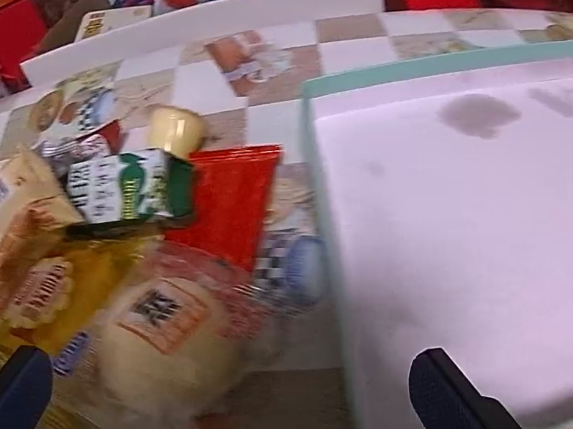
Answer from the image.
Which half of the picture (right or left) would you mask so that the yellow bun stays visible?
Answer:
Right.
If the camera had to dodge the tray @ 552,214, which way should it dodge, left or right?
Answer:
Left.
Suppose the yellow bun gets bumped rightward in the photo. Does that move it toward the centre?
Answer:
Yes.
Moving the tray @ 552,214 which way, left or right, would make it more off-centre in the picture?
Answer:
Right.
